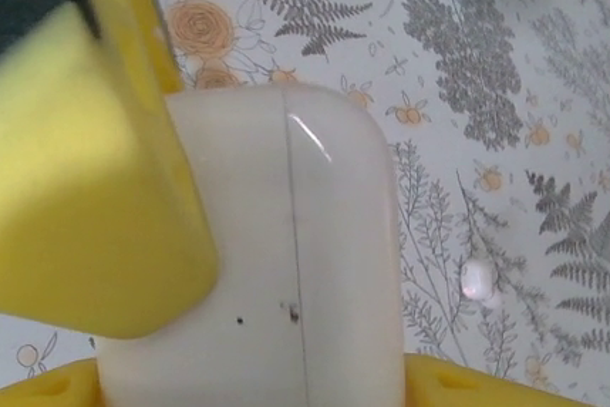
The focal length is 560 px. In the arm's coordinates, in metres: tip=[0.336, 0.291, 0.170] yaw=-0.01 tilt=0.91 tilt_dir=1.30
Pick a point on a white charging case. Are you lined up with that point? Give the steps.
White charging case: at (265, 394)
Spot straight below the gripper: (252, 384)
Offset right in the image ≈ -0.005 m, ignoring height (the point only appears right of the landing spot because of the viewpoint)
Offset up in the image ≈ -0.003 m
Image right, in the arm's axes = (cos(yaw), sin(yaw)) = (cos(-0.01), sin(-0.01)) = (1.000, -0.010)
Image up, in the arm's axes = (-sin(yaw), cos(yaw)) = (0.010, 1.000)
Move = offset right × image right + offset up × image up = -0.005 × (1.000, -0.010) + (-0.003) × (0.010, 1.000) = (-0.005, -0.003) m
Goal = tip + move = (0.336, 0.291) + (-0.005, -0.003) = (0.331, 0.288) m
Distance to move = √((-0.005)² + (-0.003)²) = 0.006 m
Lined up (within 0.02 m)? 0.006 < 0.02, so yes
